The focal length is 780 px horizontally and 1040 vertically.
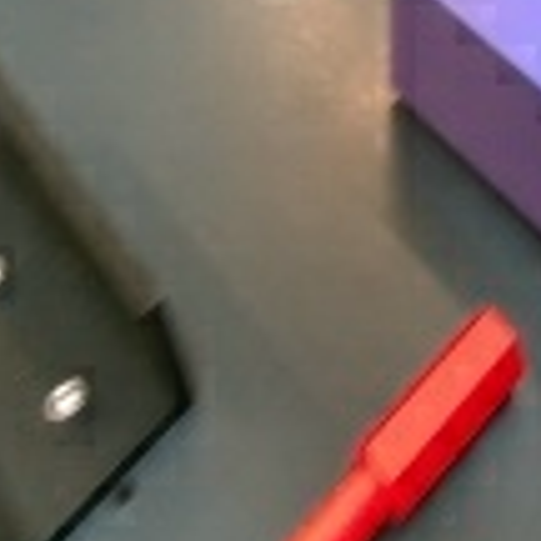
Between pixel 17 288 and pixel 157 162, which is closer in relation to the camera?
pixel 17 288

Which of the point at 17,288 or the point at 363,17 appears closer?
the point at 17,288

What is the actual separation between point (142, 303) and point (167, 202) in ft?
0.264

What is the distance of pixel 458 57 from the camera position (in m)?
0.263

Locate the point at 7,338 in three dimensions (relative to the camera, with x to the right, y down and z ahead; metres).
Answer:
(-0.086, 0.017, 0.278)

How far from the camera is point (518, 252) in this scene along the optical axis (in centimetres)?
27.4

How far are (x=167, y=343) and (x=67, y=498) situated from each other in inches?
1.90

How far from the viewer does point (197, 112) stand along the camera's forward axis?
32.0 centimetres

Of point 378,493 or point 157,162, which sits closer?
point 378,493

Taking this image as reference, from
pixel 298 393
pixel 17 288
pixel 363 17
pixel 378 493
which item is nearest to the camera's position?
pixel 378 493

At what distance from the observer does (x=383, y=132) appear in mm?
304

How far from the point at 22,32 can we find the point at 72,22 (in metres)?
0.021

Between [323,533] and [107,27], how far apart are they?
0.651 ft

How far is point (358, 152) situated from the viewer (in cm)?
30.2

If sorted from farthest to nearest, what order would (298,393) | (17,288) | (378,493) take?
(17,288), (298,393), (378,493)

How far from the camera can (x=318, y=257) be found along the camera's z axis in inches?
11.16

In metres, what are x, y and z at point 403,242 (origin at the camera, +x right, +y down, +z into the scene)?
(0.049, -0.008, 0.282)

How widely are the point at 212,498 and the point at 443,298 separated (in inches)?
3.64

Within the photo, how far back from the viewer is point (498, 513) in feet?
0.774

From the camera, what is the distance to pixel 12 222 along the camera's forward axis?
0.297m

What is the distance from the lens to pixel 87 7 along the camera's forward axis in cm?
35.2

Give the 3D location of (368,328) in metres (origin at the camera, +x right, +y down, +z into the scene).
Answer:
(0.034, 0.015, 0.269)
